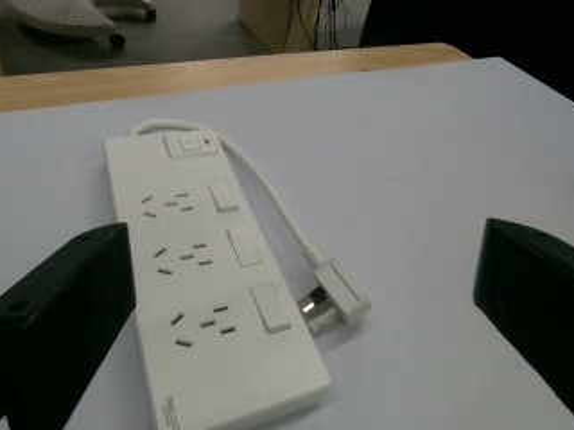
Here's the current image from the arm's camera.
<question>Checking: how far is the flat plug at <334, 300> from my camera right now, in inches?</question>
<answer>8.8in.</answer>
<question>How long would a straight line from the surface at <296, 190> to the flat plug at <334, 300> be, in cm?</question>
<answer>12.2cm.</answer>
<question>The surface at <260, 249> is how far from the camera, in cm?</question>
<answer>24.1cm.</answer>
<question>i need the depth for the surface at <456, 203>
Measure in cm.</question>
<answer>35.7cm.</answer>
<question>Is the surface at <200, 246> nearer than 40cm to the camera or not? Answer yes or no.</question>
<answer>Yes.</answer>
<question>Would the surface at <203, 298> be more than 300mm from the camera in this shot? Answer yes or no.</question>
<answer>No.</answer>
